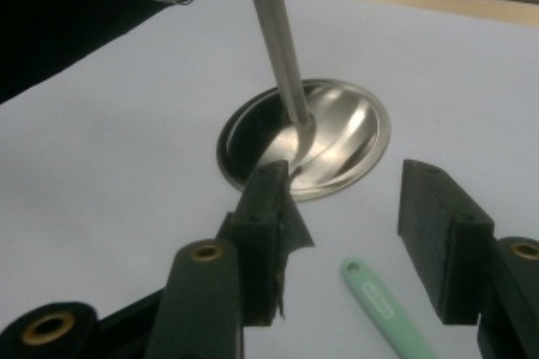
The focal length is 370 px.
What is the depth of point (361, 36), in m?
0.409
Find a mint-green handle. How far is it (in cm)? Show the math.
Location: (376, 299)
Endpoints: (378, 326), (400, 309)
Apparent span = √((400 - 378)² + (326 - 309)²) = 28 px
Real span ≈ 1.5 cm
Depth = focal length · real span / apparent span = 370 · 1.5 / 28 = 19.8 cm
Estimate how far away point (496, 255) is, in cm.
6.8
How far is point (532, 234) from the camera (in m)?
0.227
